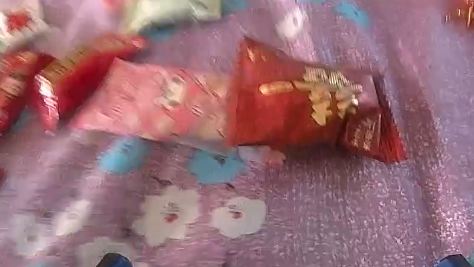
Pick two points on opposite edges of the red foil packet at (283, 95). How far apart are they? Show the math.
True size ≈ 6.8 cm
Edges: (226, 89), (389, 108)
Size in pixels = √((389 − 226)² + (108 − 89)²) = 164 px
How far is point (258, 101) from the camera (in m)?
0.133
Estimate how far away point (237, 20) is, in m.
0.200
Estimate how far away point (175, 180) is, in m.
0.143
